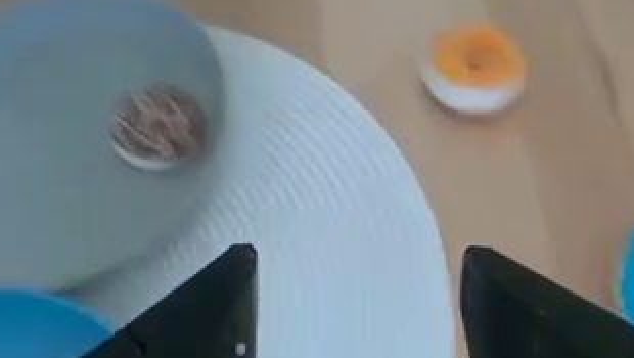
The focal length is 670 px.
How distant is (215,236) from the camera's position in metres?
0.320

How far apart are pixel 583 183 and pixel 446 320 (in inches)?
3.77

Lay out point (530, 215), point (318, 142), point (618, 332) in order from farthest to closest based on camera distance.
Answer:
point (318, 142) → point (530, 215) → point (618, 332)

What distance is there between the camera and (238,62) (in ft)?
1.238

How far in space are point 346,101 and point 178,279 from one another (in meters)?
0.127

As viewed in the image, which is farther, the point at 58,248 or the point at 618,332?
the point at 58,248

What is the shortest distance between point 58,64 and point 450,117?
22.7 cm

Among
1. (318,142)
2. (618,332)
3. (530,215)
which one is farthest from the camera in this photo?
(318,142)

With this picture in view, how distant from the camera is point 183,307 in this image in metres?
0.082

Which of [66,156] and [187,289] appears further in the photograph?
[66,156]

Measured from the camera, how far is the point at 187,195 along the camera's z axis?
0.325m

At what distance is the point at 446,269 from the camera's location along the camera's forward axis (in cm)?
30.1

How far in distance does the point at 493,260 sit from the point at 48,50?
13.98 inches

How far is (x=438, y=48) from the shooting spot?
34.4 centimetres

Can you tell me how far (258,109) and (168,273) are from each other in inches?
3.99

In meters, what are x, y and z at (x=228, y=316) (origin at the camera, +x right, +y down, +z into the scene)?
(-0.012, 0.018, 0.086)

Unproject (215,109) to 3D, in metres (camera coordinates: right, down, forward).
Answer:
(-0.053, -0.036, 0.348)

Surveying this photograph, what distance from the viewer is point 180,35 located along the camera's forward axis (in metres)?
0.376

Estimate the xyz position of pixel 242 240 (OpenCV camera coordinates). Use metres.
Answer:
(-0.036, 0.029, 0.318)

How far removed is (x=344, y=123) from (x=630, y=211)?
14.2 centimetres

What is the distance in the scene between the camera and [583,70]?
0.350 metres

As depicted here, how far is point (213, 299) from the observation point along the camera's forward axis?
0.085m

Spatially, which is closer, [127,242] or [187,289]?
[187,289]
